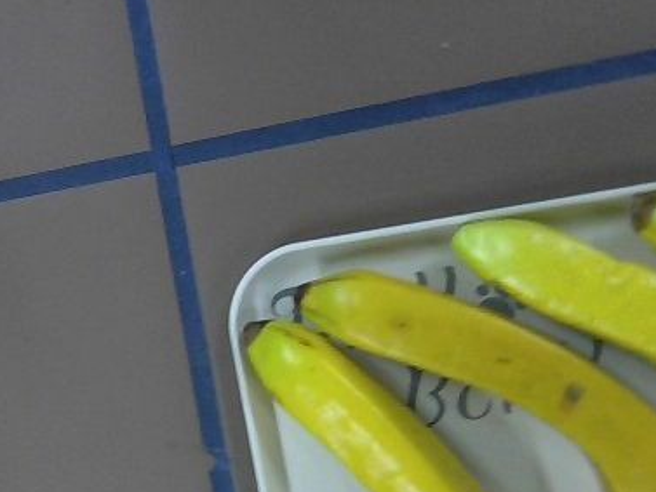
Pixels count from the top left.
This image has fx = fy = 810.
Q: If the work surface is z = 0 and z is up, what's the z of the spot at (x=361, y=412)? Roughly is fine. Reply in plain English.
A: Measured up from the work surface, the spot at (x=361, y=412) is at 34mm.
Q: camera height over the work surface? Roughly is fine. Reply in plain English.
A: The lens's height over the work surface is 352mm.
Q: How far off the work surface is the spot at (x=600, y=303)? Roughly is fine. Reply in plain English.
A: Relative to the work surface, the height of the spot at (x=600, y=303) is 26mm.
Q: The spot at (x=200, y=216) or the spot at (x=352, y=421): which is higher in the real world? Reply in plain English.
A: Of the spot at (x=200, y=216) and the spot at (x=352, y=421), the spot at (x=352, y=421) is higher.
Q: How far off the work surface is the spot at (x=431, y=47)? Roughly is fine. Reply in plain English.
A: The spot at (x=431, y=47) is 0mm above the work surface.
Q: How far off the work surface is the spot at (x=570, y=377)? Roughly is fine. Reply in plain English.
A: The spot at (x=570, y=377) is 35mm above the work surface.
